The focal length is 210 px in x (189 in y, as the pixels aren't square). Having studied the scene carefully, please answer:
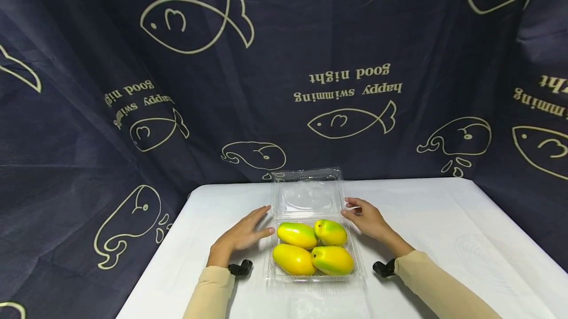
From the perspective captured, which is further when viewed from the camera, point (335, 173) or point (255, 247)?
point (335, 173)

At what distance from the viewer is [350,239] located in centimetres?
54.2

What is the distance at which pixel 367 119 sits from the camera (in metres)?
0.548

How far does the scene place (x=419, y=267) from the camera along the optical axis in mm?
386

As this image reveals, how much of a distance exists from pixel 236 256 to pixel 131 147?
0.433 meters

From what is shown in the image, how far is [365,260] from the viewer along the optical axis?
0.509 m

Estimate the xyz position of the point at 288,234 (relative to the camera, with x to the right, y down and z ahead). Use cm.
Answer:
(1.3, 21.6, 54.2)

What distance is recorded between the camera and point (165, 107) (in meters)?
0.641

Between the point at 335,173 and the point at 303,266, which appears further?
the point at 335,173

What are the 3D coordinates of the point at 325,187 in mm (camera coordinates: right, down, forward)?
(138, 102, 682)

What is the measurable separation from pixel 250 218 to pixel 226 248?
0.329 ft

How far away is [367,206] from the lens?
21.03 inches

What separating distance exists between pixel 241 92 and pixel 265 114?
84mm

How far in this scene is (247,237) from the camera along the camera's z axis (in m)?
0.506

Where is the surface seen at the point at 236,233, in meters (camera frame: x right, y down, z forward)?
(-0.118, 0.205, 0.516)

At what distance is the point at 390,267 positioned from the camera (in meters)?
0.445

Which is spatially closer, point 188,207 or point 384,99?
point 384,99

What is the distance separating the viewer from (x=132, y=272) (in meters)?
0.521

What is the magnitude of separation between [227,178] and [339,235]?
1.548 feet

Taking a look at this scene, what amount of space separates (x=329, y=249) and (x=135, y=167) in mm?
526

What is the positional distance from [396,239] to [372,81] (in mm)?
398

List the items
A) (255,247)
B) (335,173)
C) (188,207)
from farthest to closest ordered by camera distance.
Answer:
(188,207)
(335,173)
(255,247)

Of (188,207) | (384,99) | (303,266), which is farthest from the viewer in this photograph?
(188,207)
